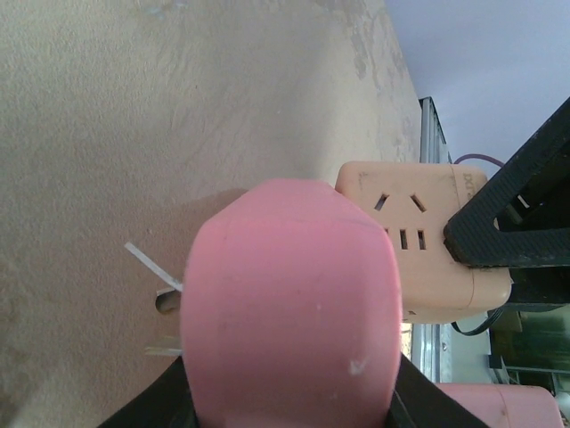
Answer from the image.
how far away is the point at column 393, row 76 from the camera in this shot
Approximately 45.8 cm.

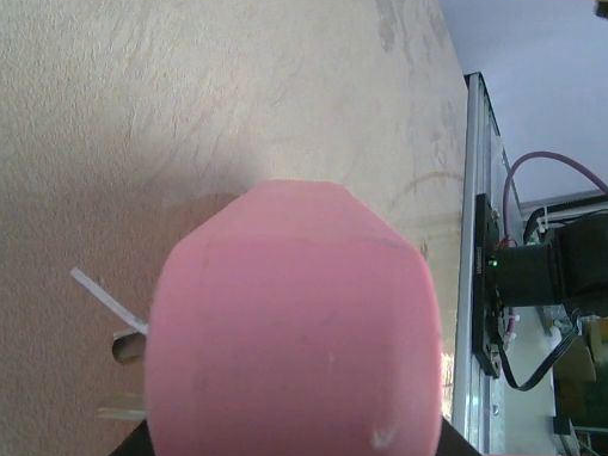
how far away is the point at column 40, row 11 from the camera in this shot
Approximately 11.4 cm.

